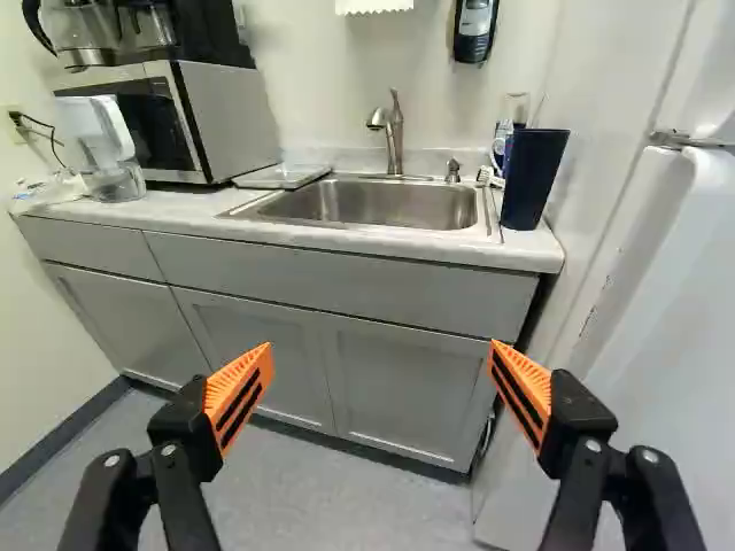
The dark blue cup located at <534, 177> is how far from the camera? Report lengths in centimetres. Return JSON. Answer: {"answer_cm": 47}
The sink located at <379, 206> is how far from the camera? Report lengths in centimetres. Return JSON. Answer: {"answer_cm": 94}
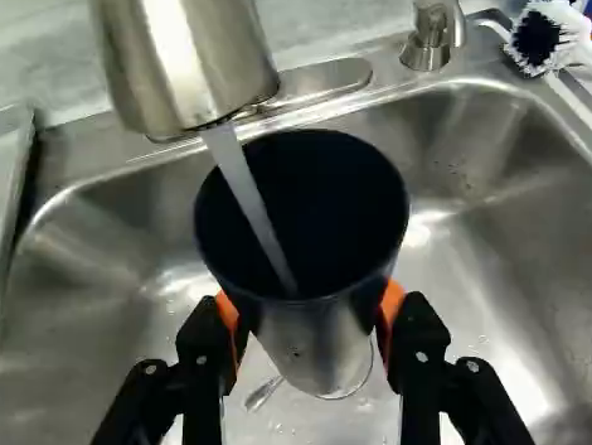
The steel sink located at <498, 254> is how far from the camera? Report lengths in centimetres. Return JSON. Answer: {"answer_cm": 37}
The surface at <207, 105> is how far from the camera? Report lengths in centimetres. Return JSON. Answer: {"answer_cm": 8}
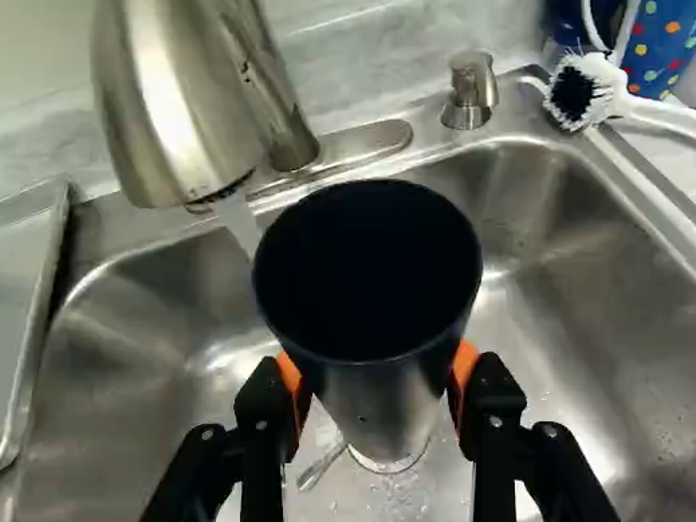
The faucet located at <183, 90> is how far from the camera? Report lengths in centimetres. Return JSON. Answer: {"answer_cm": 10}
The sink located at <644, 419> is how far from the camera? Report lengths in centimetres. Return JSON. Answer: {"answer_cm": 27}
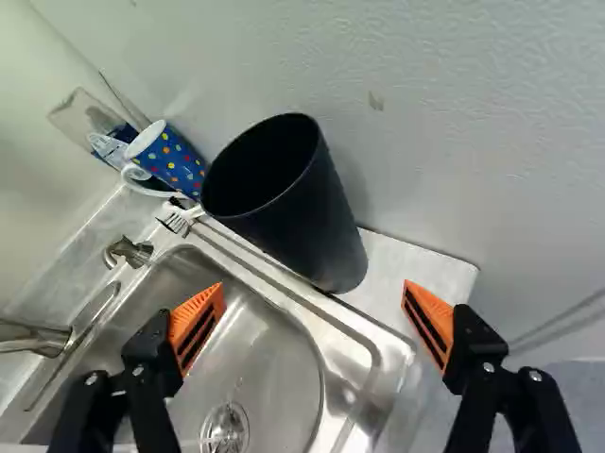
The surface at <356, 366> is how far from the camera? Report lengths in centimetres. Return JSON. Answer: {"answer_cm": 21}
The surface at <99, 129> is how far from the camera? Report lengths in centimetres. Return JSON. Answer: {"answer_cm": 37}
